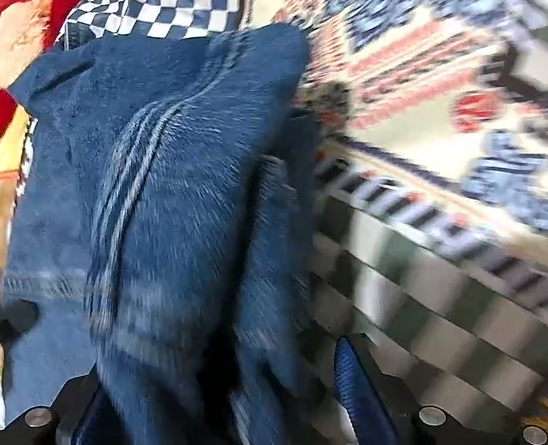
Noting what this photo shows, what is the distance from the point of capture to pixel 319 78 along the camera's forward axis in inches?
6.42

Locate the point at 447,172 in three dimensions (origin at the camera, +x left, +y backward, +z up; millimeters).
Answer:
(-58, -117, 17)

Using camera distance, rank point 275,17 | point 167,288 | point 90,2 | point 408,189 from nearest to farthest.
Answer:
1. point 167,288
2. point 408,189
3. point 275,17
4. point 90,2

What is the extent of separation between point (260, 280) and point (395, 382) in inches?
1.80

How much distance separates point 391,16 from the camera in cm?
13.3

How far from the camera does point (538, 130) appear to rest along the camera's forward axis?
0.304ft

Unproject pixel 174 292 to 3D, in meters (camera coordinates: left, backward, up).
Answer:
(0.025, -0.092, -0.018)

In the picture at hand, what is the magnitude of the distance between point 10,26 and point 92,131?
17.89 inches

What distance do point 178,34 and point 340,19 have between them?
0.419 ft

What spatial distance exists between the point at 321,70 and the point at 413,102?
0.170 ft

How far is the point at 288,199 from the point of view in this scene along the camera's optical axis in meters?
0.108

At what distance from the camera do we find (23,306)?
0.545 feet

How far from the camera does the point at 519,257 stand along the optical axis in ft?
0.323

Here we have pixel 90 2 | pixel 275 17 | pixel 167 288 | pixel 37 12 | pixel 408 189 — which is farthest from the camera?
pixel 37 12

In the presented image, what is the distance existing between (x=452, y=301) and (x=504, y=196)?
3.7cm

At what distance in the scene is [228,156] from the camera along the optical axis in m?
0.100

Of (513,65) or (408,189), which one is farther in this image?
(408,189)

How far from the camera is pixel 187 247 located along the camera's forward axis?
0.094m

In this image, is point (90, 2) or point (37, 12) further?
point (37, 12)

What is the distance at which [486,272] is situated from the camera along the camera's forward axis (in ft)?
0.347

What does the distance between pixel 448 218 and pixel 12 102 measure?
51.0 cm

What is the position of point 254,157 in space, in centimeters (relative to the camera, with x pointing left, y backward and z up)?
(0.5, -10.3, 1.8)
